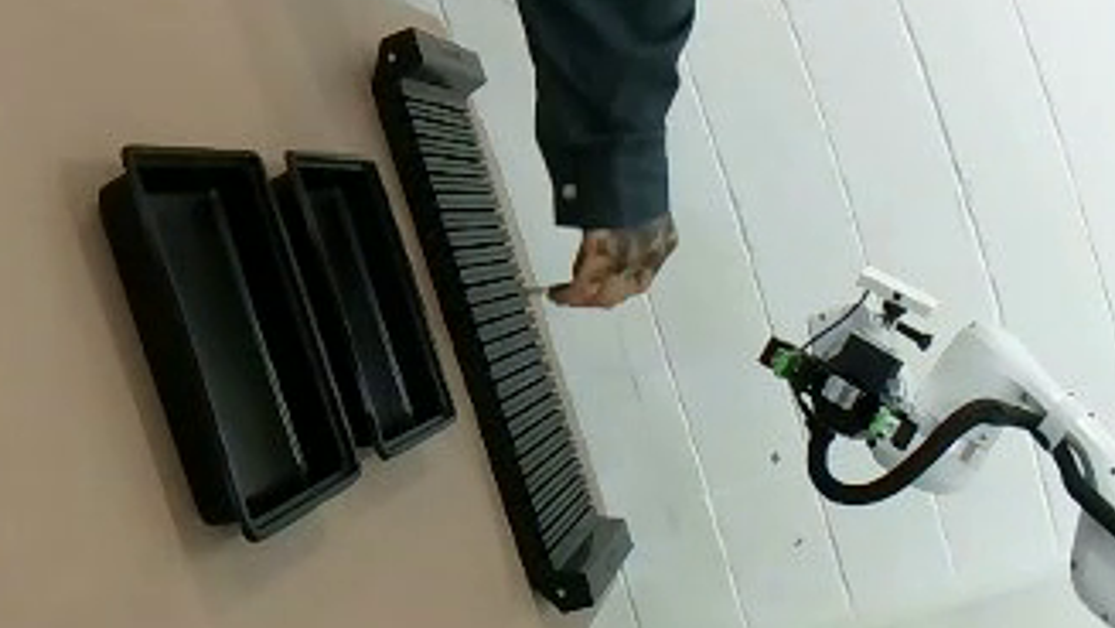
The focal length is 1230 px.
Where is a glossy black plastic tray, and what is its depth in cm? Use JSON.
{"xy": [243, 284], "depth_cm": 66.0}
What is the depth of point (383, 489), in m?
0.761
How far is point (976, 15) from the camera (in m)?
1.886
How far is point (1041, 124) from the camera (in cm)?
187.8
